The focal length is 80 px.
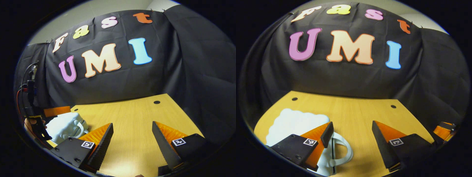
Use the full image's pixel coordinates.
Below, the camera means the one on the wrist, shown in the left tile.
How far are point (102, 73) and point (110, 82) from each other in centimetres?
12.8

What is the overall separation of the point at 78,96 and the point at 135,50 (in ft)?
2.766

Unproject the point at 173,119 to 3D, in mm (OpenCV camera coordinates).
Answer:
(307, 198, 326)

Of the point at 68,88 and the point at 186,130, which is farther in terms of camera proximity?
the point at 68,88

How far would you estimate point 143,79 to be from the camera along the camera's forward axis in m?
0.710

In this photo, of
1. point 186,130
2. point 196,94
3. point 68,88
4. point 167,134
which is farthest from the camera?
point 68,88

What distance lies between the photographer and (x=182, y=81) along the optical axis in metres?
0.661

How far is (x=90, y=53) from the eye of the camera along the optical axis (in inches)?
27.31

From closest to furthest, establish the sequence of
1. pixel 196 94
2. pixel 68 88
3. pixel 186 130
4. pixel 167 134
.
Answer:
pixel 167 134, pixel 186 130, pixel 196 94, pixel 68 88

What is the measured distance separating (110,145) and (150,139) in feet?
0.635

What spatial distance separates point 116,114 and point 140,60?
0.567 meters

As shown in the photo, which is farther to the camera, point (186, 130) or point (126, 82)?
point (126, 82)

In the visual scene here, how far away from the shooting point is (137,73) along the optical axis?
703 millimetres

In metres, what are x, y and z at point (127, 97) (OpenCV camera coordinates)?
(0.100, 0.101, 0.784)

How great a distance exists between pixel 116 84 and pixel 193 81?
2.674ft

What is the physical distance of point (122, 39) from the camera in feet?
2.076

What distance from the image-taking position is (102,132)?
110 mm

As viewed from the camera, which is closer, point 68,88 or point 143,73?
point 143,73

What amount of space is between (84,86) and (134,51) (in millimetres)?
649

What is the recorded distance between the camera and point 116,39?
0.642 m

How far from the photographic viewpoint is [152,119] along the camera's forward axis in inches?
15.57

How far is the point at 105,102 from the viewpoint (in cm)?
83.4

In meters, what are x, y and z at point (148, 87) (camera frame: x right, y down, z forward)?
(0.299, -0.011, 0.731)
